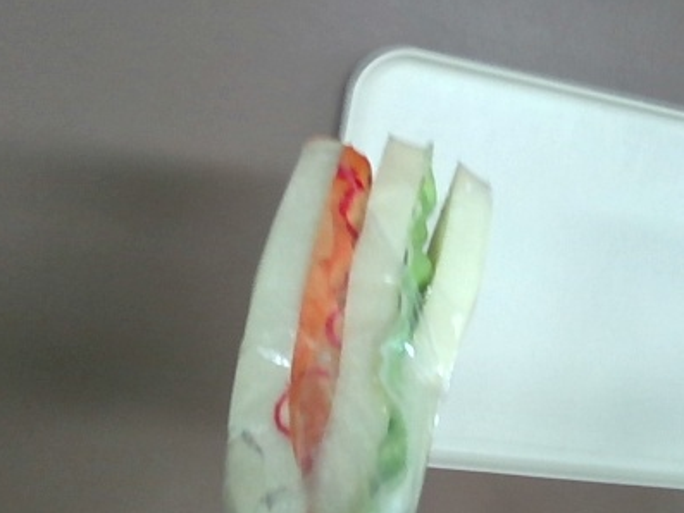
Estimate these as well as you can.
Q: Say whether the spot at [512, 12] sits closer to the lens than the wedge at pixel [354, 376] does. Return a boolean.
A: False
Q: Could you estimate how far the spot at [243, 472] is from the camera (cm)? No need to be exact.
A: It's about 12 cm away.
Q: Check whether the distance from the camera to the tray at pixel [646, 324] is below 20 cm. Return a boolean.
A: False
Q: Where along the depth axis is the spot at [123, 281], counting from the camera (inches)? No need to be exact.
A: It's 17 in away.
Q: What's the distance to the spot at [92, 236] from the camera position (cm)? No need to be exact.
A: Depth: 42 cm.
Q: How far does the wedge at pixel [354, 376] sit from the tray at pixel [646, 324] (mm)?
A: Around 386 mm, point to point.
